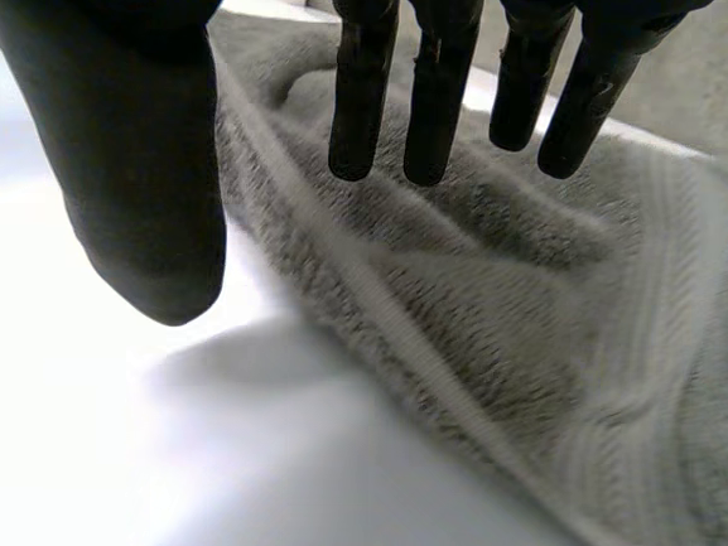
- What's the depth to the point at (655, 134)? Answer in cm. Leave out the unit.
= 59.8
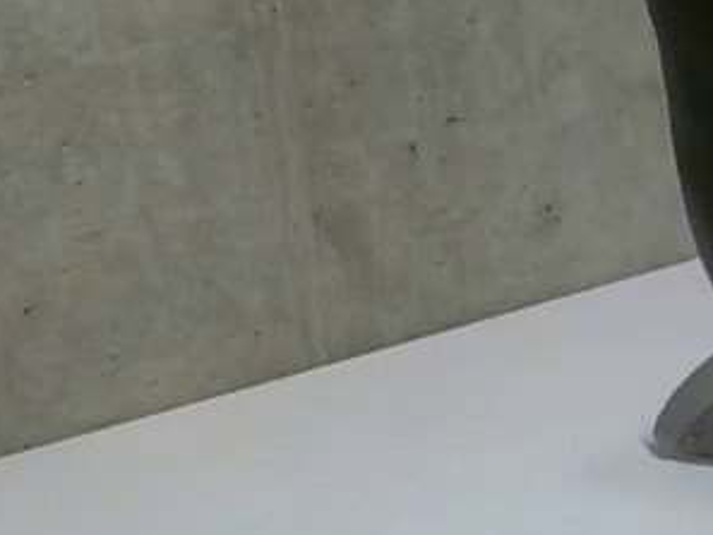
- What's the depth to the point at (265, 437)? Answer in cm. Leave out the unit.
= 66.5
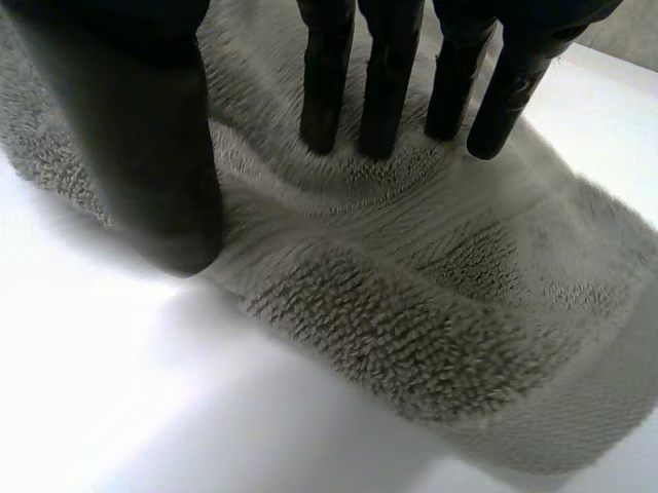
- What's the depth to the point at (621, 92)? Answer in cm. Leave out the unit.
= 48.5
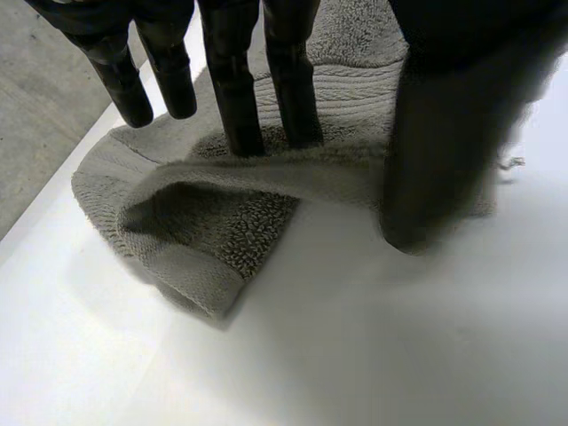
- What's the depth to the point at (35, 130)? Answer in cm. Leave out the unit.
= 58.4
